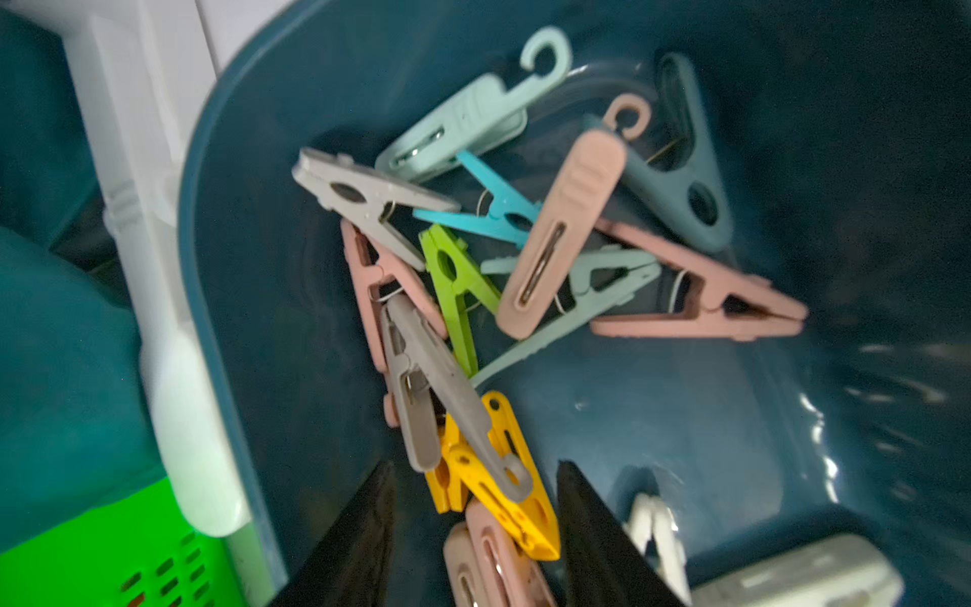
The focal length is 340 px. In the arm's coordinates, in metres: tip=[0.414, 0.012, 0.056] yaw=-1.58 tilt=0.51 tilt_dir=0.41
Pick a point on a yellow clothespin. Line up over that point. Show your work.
Yellow clothespin: at (540, 528)
Where the gripper would land: (483, 469)
Offset right in the picture ≈ 0.016 m
Offset up in the picture ≈ -0.024 m
Picture right, in the arm's axes = (cos(yaw), sin(yaw)) = (cos(-1.58), sin(-1.58)) = (-0.009, -1.000)
Picture up, in the arm's axes = (-sin(yaw), cos(yaw)) = (1.000, -0.009)
Move = offset right × picture right + offset up × picture up = 0.016 × (-0.009, -1.000) + (-0.024) × (1.000, -0.009) = (-0.024, -0.016) m
New position = tip + move = (0.414, 0.012) + (-0.024, -0.016) = (0.390, -0.004) m
Length of the move = √((-0.024)² + (-0.016)²) = 0.029 m
Lined up already (within 0.02 m)? 0.029 ≥ 0.02, so no
